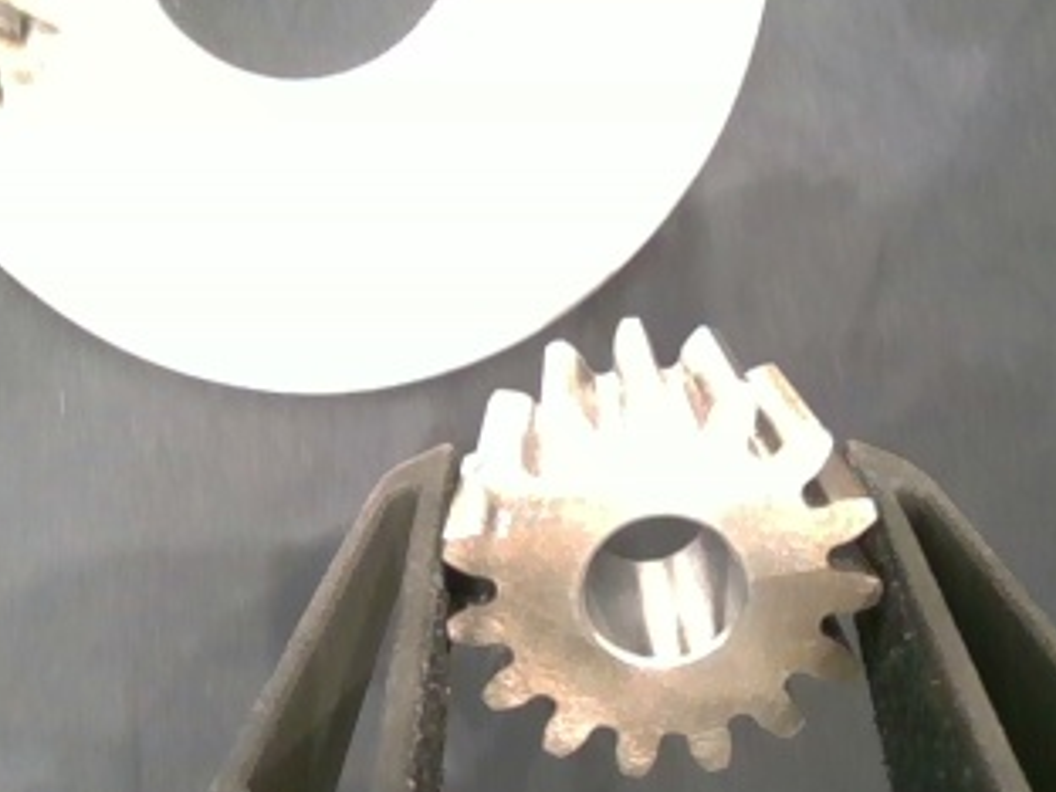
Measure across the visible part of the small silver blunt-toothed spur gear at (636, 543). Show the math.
Real span ≈ 3.9 cm
Edges: (457, 494), (862, 605)
Span in the image = √((862 - 457)² + (605 - 494)²) = 420 px
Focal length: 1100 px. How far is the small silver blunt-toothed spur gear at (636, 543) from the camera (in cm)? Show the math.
Distance from the camera = focal length × real span / span in the image = 1100 × 3.9 / 420 = 10.2 cm
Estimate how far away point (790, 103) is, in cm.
16.7
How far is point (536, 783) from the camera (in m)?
0.20
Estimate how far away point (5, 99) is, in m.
0.16
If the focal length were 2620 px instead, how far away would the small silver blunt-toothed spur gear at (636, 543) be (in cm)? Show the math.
Distance from the camera = focal length × real span / span in the image = 2620 × 3.9 / 420 = 24.3 cm
